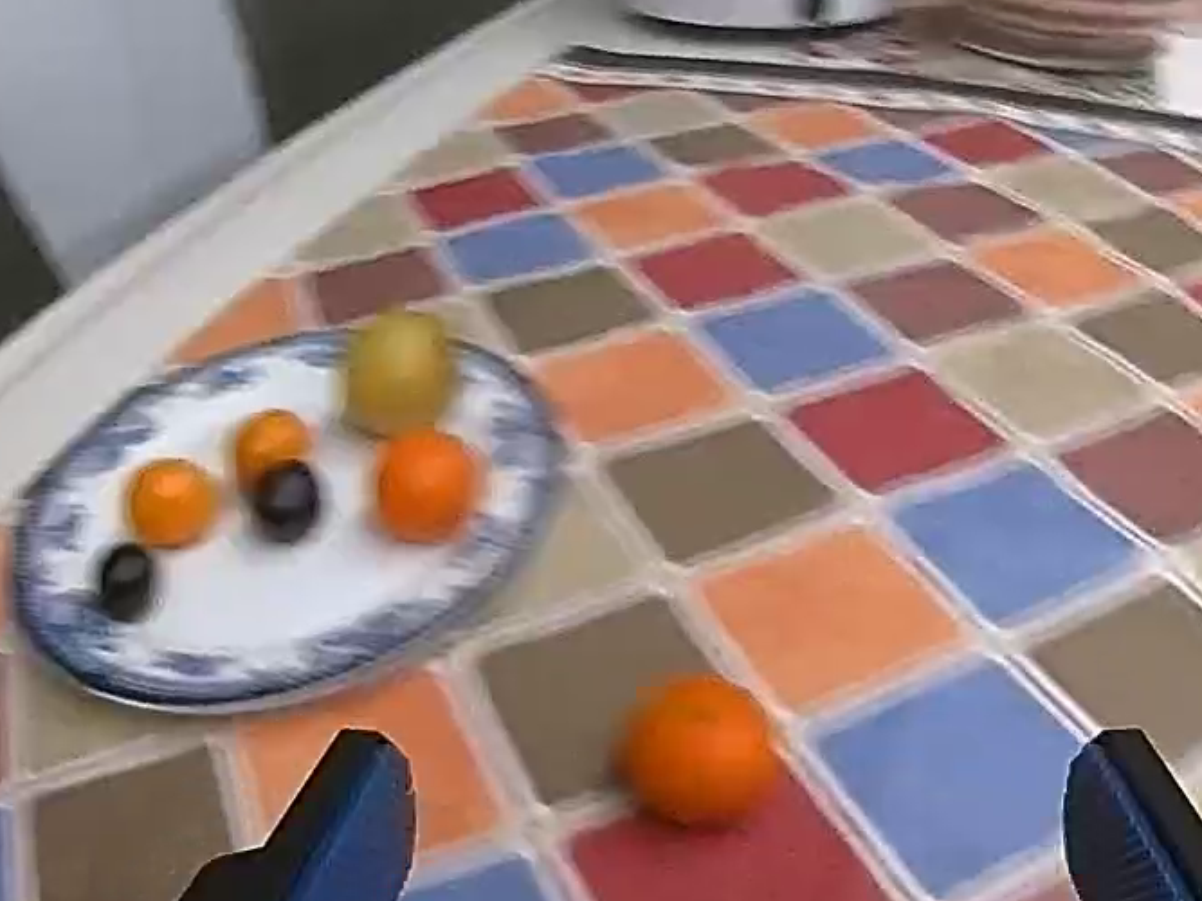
### A curtain drawn across the picture starting from the right side would cover which first, the big green-yellow fruit near (397,361) or the orange near (698,759)?
The orange

### For someone facing the camera, would it be right to tell them the big green-yellow fruit near (397,361) is on their right compared to the orange near (698,759)?
Yes

### To tow the plate near (256,620) toward the nearer side edge of the picture, do you pull it left?
Yes

### Which is safer from a crop that removes the top part of the photo, the big green-yellow fruit near (397,361) or the orange near (698,759)?
The orange

